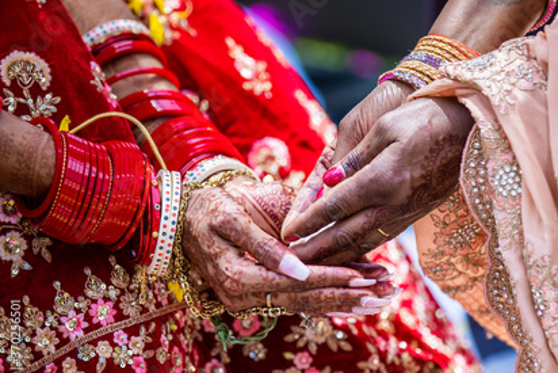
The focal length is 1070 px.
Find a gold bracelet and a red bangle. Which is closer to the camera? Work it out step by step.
Gold bracelet: pixel (183, 263), depth ≈ 65.4 cm
Red bangle: pixel (75, 189), depth ≈ 58.7 cm
Compare the depths: 58.7 < 65.4
Closer to the camera: red bangle
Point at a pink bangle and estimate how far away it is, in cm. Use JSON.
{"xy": [142, 72], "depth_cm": 71.7}
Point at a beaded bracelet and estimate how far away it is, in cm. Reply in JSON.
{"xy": [428, 60], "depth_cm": 64.4}
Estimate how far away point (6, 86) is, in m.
0.612
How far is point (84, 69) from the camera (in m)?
0.648
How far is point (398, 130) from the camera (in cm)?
57.7
